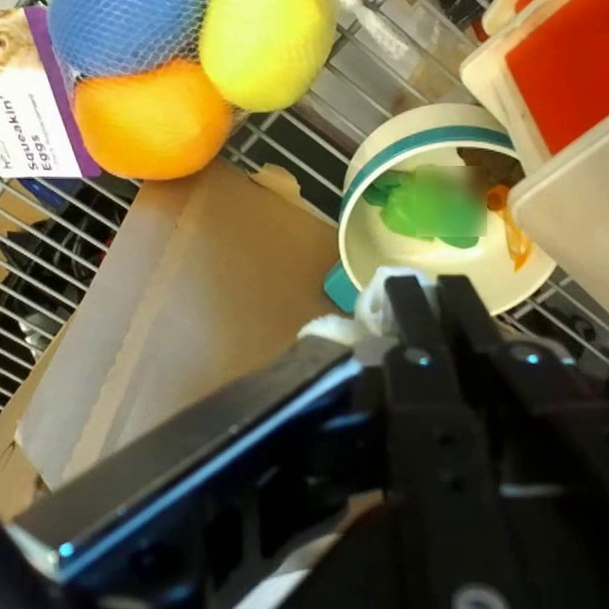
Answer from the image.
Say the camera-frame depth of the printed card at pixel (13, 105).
16.6 inches

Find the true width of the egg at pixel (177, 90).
3.3 inches

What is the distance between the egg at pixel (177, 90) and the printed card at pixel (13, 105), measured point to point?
4.5 inches

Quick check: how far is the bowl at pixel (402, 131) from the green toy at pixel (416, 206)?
2.0 inches

